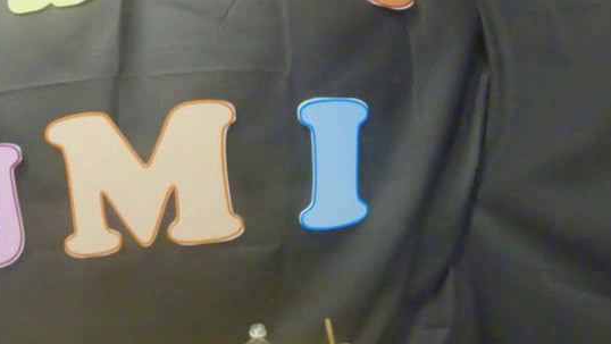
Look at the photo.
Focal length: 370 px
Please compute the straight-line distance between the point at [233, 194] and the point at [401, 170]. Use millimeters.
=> Approx. 385 millimeters
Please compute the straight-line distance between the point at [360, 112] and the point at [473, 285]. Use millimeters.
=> Approx. 550 millimeters
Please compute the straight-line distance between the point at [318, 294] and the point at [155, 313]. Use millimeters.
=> Approx. 368 millimeters
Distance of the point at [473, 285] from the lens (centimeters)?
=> Approx. 82.3 centimeters
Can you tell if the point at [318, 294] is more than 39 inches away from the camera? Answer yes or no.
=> No
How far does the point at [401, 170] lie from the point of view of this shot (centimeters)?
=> Approx. 82.0 centimeters
